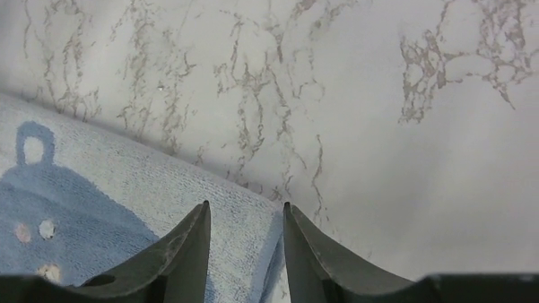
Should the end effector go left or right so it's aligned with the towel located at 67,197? Left.
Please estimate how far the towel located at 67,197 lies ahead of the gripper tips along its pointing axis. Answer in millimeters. Approximately 61mm.
